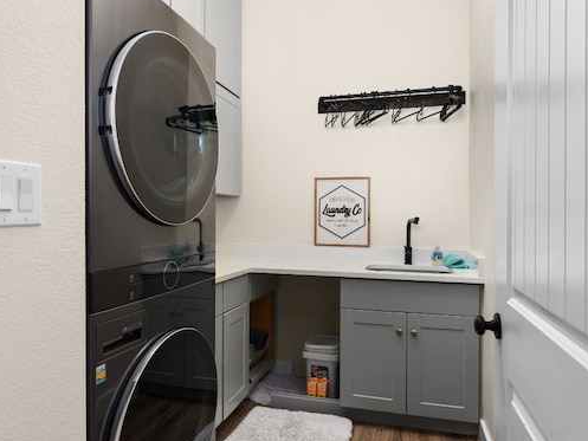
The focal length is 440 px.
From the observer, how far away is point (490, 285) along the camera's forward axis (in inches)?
81.8

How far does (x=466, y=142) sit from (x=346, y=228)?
0.96m

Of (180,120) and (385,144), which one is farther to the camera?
(385,144)

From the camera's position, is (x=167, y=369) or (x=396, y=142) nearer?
(x=167, y=369)

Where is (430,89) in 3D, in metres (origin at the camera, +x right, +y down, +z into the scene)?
(0.87, -0.84, 2.79)

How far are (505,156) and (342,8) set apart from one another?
2.51 m

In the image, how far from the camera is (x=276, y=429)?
7.57ft

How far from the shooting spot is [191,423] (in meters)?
1.38

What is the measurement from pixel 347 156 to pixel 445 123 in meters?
0.67

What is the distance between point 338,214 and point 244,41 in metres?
1.48

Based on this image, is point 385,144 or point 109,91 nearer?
point 109,91

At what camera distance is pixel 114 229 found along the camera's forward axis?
3.44ft

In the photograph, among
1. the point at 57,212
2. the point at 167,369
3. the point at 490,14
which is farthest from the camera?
the point at 490,14

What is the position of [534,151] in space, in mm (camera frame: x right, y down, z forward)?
(412, -118, 755)

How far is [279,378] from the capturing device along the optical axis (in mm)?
3077

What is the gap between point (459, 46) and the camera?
282cm

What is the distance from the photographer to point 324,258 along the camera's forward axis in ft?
10.1

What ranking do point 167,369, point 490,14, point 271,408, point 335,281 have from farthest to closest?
point 335,281, point 271,408, point 490,14, point 167,369

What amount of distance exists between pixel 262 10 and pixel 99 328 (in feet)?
9.38

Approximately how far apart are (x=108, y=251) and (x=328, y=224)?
216cm

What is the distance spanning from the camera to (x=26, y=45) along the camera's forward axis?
0.83 m

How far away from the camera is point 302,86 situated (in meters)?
3.15

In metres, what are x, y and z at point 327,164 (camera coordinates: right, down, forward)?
(0.23, -0.40, 3.10)
